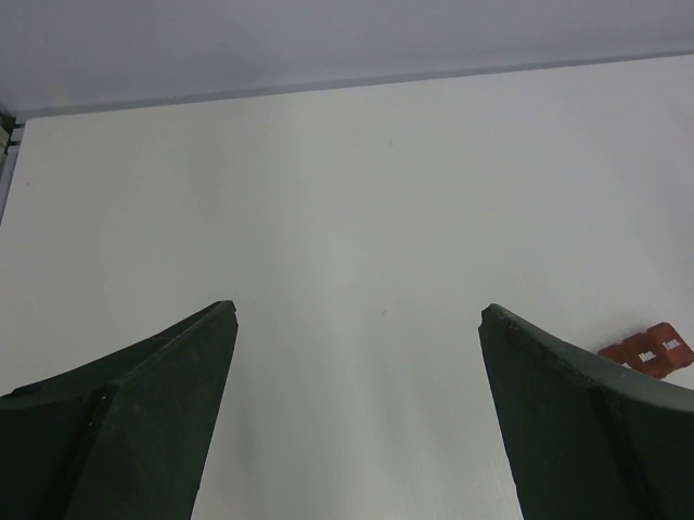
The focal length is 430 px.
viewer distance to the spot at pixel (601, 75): 59 cm
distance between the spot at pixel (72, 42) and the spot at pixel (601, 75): 67 cm
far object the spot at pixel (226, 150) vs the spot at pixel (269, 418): The spot at pixel (226, 150)
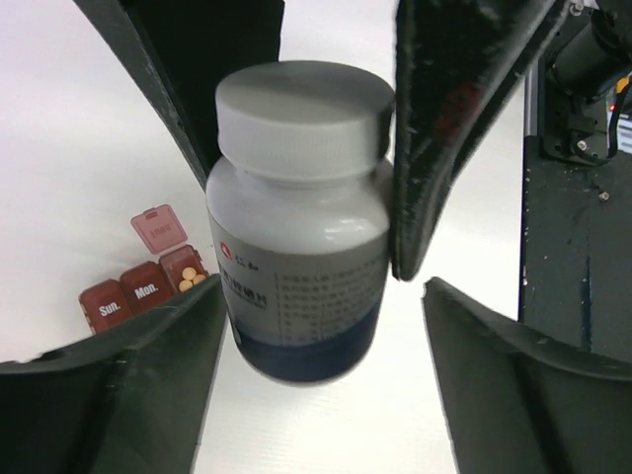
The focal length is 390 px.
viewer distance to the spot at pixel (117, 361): 7 cm
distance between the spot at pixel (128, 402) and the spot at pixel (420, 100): 8 cm
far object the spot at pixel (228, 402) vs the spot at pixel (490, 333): The spot at pixel (228, 402)
